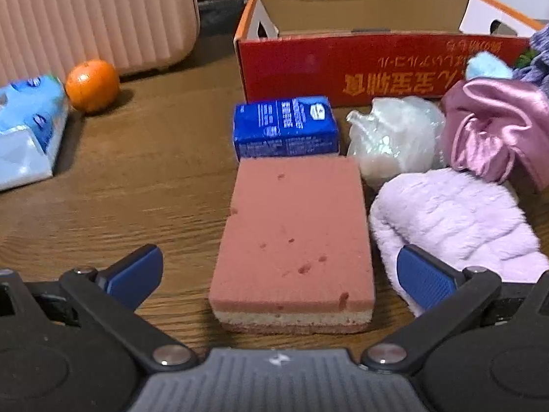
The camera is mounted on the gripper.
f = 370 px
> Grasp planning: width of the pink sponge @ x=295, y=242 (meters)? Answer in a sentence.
The width of the pink sponge @ x=295, y=242 is 0.068 meters.
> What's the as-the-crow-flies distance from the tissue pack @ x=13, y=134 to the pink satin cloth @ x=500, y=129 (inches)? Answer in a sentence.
Measured in 3D, the distance from the tissue pack @ x=13, y=134 to the pink satin cloth @ x=500, y=129 is 13.3 inches.
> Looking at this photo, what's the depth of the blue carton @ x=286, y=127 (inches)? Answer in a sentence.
In this image, the depth of the blue carton @ x=286, y=127 is roughly 10.0 inches.
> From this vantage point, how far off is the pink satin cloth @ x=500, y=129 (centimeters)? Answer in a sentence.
The range from the camera to the pink satin cloth @ x=500, y=129 is 16.2 centimeters.
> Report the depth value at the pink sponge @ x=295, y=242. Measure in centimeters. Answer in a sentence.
The camera is separated from the pink sponge @ x=295, y=242 by 16.2 centimeters.
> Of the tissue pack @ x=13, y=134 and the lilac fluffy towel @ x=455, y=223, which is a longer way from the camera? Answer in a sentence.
Comparing the lilac fluffy towel @ x=455, y=223 and the tissue pack @ x=13, y=134, the more distant object is the tissue pack.
